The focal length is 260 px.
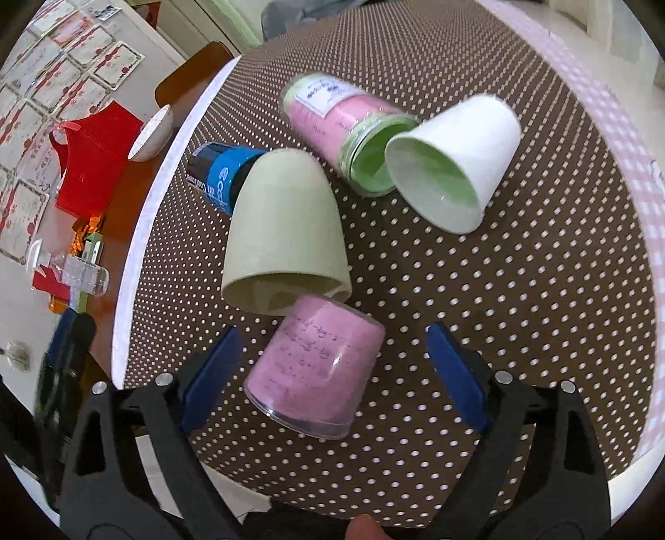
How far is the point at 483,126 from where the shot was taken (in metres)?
0.12

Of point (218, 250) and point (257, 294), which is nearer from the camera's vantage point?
point (257, 294)

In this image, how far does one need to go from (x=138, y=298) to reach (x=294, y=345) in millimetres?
329

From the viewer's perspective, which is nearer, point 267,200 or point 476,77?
point 267,200

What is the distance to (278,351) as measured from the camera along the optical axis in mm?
117

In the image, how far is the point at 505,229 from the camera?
149 millimetres

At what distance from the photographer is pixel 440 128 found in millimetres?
117

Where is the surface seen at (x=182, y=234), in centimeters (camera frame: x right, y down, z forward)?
(-19.6, -2.9, 29.1)

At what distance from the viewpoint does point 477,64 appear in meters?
0.20

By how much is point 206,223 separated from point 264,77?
0.30 m

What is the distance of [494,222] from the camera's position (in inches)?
6.07

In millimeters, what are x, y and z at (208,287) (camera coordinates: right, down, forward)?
(-128, 31, 238)

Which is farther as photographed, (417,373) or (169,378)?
(417,373)

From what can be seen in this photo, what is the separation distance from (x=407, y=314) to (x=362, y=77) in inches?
11.09

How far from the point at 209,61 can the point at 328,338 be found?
999mm

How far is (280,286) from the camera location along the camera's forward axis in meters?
0.18

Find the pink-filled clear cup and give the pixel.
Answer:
(315, 379)

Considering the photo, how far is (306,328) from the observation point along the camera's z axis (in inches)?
4.65
